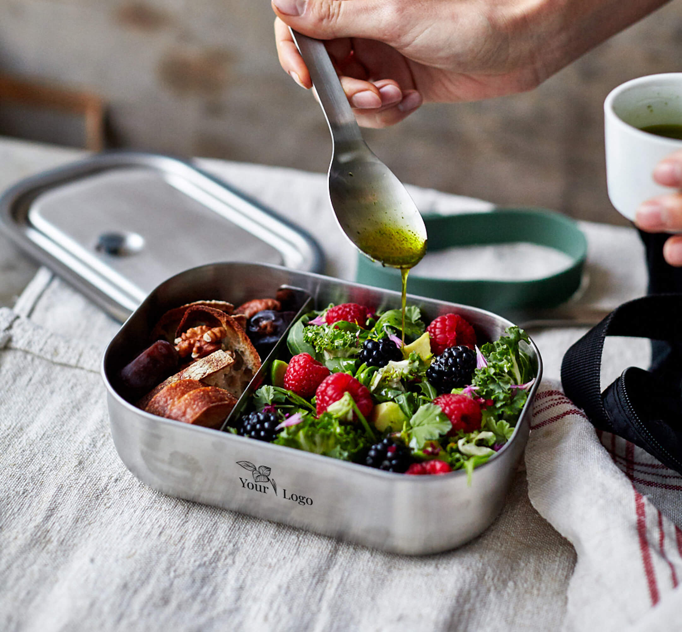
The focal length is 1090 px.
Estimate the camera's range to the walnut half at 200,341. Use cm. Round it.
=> 52
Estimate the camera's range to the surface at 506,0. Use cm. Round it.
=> 60
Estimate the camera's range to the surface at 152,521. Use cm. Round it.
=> 48
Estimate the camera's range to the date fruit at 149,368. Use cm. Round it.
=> 50
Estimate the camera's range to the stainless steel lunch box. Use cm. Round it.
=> 45
